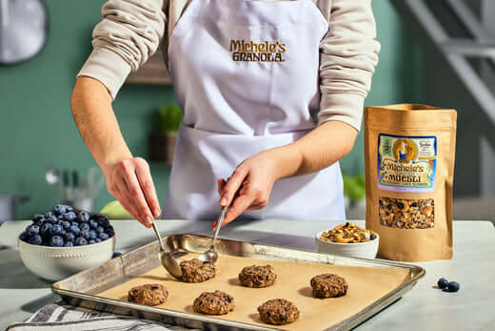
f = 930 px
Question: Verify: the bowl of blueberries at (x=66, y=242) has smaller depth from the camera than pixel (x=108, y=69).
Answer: Yep

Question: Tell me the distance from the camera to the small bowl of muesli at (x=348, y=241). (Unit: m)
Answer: 1.43m

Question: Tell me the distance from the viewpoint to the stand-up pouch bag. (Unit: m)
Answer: 1.44m

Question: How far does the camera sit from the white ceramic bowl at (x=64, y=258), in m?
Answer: 1.36m

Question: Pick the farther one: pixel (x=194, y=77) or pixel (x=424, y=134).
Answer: Pixel (x=194, y=77)

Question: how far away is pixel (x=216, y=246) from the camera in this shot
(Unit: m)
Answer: 1.51m

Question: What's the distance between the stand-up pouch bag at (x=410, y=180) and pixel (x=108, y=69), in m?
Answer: 0.61m

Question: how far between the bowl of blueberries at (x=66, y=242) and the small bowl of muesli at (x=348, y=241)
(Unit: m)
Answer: 0.43m

